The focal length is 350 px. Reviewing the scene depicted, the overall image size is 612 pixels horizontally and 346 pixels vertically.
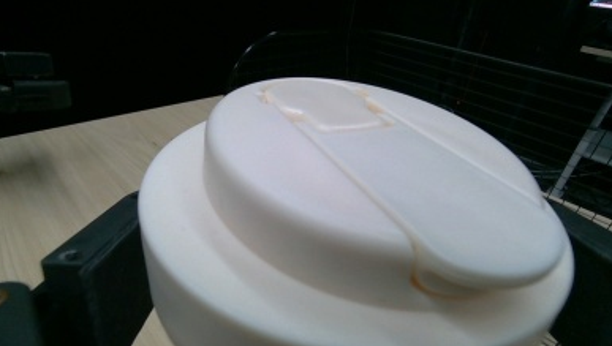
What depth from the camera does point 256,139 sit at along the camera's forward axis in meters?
0.07

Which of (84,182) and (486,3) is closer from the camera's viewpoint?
(84,182)

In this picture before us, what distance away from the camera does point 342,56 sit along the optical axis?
5.569 feet

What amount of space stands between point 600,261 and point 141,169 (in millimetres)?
418

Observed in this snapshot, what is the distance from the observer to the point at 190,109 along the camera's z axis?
0.57m

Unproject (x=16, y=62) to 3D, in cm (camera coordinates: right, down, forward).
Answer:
(-30.3, -11.6, 35.0)

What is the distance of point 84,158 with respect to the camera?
0.41 meters

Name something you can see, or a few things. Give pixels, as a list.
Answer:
- lid (374, 188)

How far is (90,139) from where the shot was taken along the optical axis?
44.6cm

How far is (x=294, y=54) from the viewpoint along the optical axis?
1519mm

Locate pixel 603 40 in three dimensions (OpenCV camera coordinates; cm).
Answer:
(100.3, -44.9, 117.5)

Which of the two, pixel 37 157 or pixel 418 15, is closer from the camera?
pixel 37 157

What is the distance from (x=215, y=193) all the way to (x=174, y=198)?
11 mm

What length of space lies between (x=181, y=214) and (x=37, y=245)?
11.94 inches

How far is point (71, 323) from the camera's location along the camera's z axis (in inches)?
2.39

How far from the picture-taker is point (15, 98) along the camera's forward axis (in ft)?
0.94

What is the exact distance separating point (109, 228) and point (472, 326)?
0.07 m
